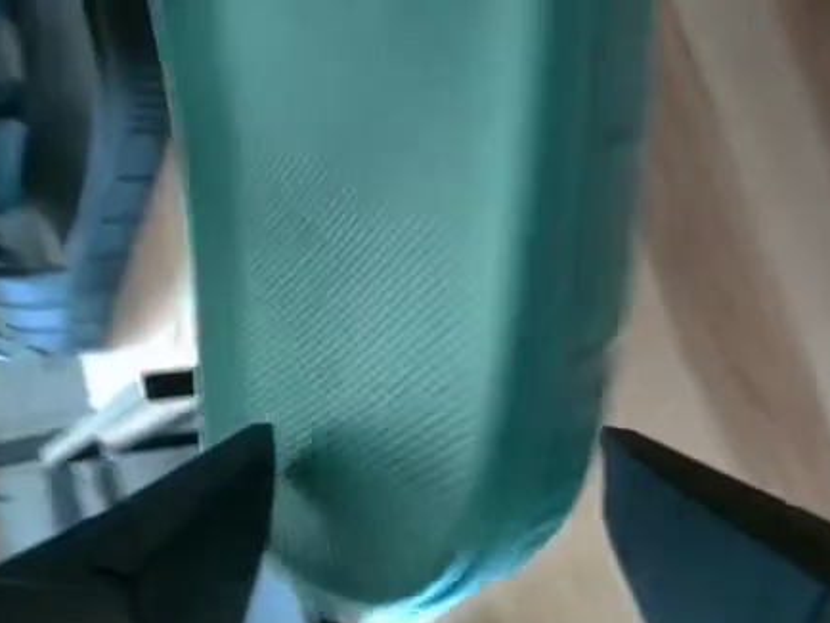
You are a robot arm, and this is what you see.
Distance from the fingertips to the green slide: 0.057 meters.
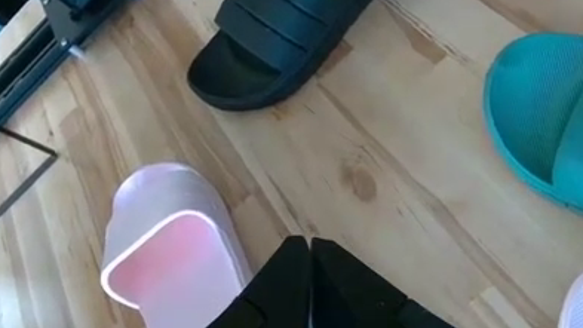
Distance from the fingertips to the pale pink rubber slide located at (x=174, y=275): 0.268 meters.
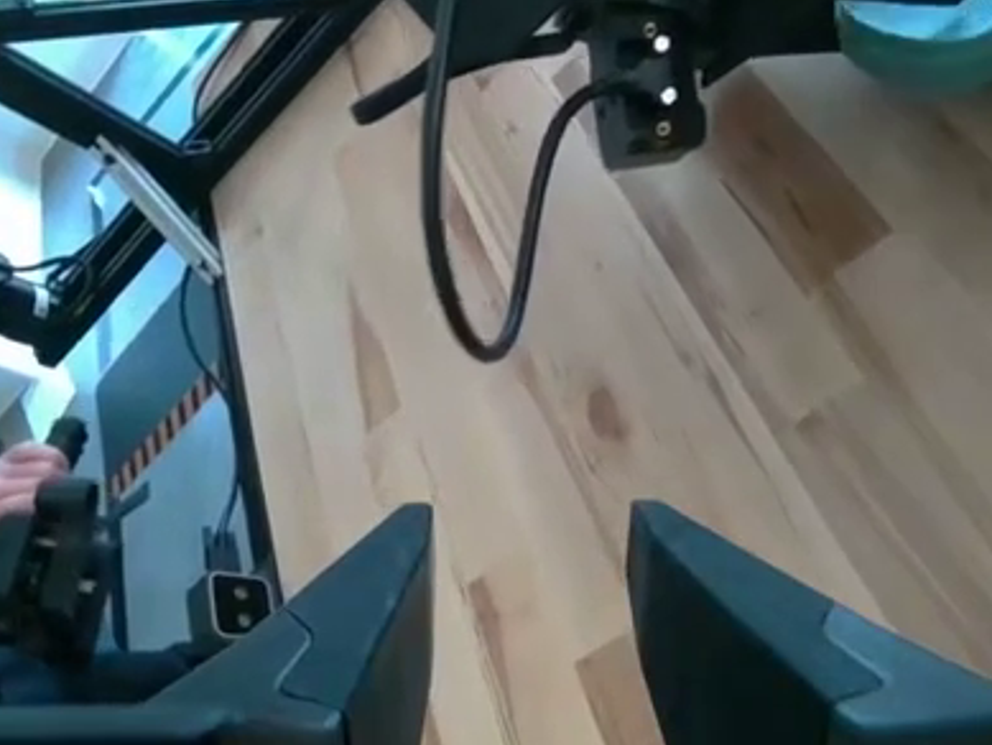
Distance from the fingertips to the green slide located at (x=942, y=49): 0.319 meters.
